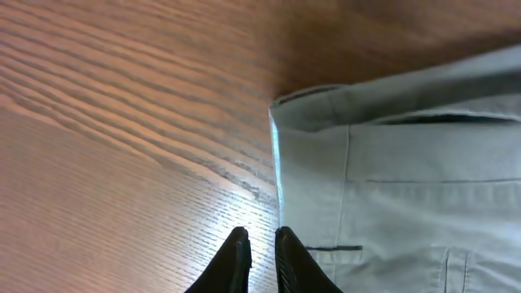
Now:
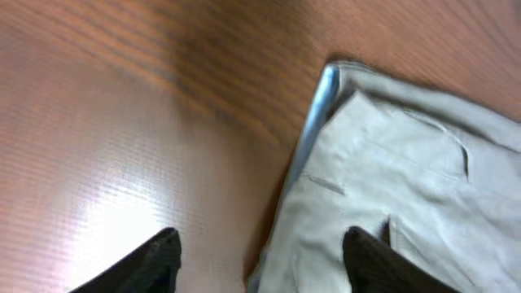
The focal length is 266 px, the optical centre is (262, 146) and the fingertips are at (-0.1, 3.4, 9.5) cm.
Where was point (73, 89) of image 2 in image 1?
[131, 182]
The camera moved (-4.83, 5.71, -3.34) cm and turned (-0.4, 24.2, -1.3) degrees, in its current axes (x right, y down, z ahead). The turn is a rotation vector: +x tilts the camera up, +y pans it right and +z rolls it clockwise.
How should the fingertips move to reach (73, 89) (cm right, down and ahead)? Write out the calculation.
Same point in image 1: (131, 182)
Lens distortion: small
With the camera's turn undone = (131, 182) rotated by (0.4, -24.2, 1.3) degrees = (-61, 189)
Disparity in x = -61 - 73 = -134 px
Pixels from centre = -61 - 262 = -323 px
Depth = (focal length × move right - pixels from centre × move ahead) / disparity = (266 × (-4.83) - (-323) × (-3.34)) / (-134) = (-1284.78 - 1078.82) / (-134) = -2363.6 / (-134) = 17.6 cm
Right of the camera ≈ -12.7 cm
Down from the camera ≈ -3.8 cm
Offset = (right, down, depth) - fingertips = (-12.7, -3.8, 17.6) - (-0.1, 3.4, 9.5) = (-12.6, -7.2, 8.1) cm
Would closing now pinch that exact spot? no
